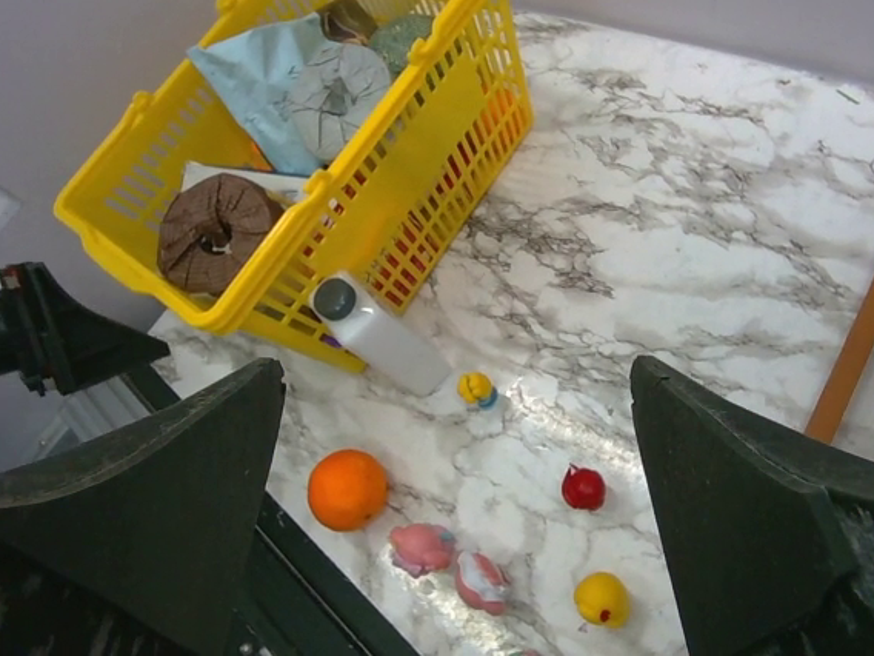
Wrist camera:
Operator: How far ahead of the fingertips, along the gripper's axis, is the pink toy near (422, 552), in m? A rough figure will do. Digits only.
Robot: 0.08
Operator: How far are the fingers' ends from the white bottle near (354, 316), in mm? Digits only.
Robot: 378
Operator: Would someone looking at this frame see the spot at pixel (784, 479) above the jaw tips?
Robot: no
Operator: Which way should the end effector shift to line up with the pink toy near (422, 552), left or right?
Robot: left
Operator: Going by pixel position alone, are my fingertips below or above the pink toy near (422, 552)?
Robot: above
